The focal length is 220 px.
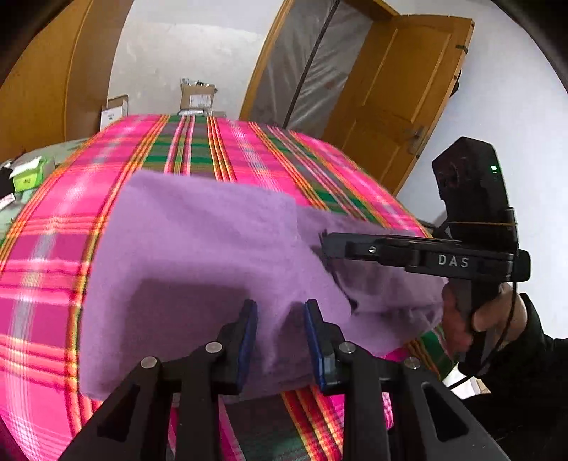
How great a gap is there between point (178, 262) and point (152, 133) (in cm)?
39.2

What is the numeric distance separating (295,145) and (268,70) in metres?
1.29

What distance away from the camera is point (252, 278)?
0.15m

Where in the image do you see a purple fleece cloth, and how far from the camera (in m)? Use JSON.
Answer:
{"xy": [195, 241], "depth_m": 0.158}

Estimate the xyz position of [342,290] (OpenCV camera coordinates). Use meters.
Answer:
(0.050, 0.035, 0.171)

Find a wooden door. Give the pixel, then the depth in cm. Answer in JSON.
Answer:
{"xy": [401, 106], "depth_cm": 96.7}

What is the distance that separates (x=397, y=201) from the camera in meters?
0.51

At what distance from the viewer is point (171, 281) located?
132 mm

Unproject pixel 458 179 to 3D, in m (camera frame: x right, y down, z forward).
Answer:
(0.140, -0.055, 0.124)

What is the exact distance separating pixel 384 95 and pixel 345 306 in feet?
5.09

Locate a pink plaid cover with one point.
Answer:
(42, 283)

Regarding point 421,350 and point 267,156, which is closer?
point 421,350

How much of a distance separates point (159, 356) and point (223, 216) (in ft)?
0.39

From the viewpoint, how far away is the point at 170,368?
0.07 metres

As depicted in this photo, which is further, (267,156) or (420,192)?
(420,192)

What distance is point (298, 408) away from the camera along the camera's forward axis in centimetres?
11.1

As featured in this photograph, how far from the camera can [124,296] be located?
0.11 meters

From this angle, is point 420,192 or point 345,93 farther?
point 345,93

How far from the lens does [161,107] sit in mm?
1003

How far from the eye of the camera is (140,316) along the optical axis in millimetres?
110
